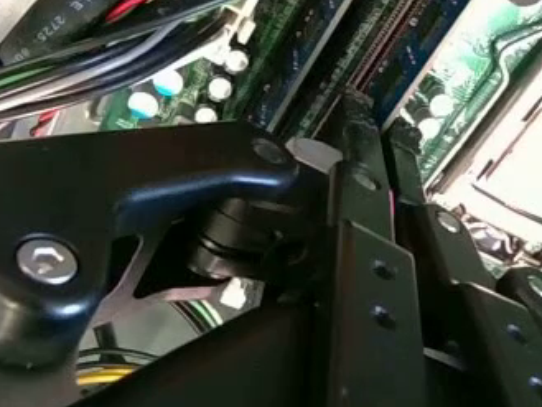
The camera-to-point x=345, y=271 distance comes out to 89 mm.
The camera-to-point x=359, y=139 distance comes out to 140 mm.
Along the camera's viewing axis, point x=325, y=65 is 168 mm out.
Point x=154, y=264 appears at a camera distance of 111 mm.
